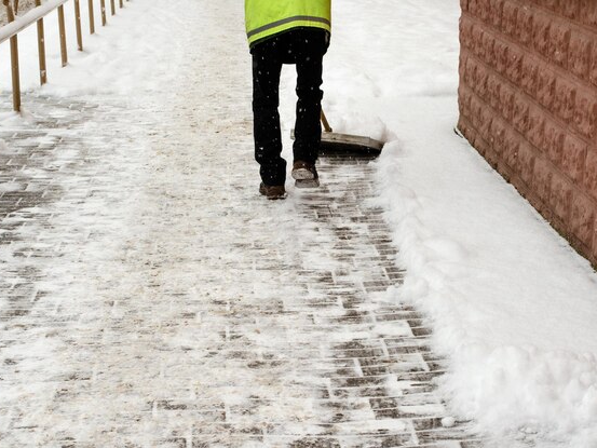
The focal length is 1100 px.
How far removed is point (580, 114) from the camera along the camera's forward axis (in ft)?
17.6

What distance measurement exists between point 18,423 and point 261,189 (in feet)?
10.0

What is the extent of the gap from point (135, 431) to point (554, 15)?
342cm

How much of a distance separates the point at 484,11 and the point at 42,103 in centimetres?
397

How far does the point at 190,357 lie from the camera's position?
4316mm

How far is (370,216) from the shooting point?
6.22m

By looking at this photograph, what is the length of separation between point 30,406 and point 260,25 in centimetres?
304

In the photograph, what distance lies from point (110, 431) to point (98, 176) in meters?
3.59

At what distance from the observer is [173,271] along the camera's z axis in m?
5.34

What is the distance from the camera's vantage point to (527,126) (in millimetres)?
6377

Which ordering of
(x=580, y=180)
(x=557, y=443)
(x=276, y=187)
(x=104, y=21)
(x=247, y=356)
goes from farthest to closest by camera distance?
(x=104, y=21) > (x=276, y=187) > (x=580, y=180) > (x=247, y=356) > (x=557, y=443)

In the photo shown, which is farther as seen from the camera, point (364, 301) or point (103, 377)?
point (364, 301)

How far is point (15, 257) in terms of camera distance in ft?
18.1

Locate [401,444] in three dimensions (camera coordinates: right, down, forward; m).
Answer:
(0.34, 0.73, 3.66)

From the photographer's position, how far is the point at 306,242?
228 inches

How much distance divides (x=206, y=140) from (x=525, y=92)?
8.46 ft

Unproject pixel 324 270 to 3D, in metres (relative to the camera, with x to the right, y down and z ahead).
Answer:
(0.13, 0.23, 5.37)

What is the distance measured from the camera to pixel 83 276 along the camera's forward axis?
5.24 meters

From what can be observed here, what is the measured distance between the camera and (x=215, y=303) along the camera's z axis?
4918 millimetres

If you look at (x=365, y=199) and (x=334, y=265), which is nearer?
(x=334, y=265)

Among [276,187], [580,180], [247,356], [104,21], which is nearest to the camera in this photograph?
[247,356]

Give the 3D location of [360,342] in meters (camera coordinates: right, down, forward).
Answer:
(0.25, 0.49, 4.49)

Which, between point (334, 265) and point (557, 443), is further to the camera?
point (334, 265)
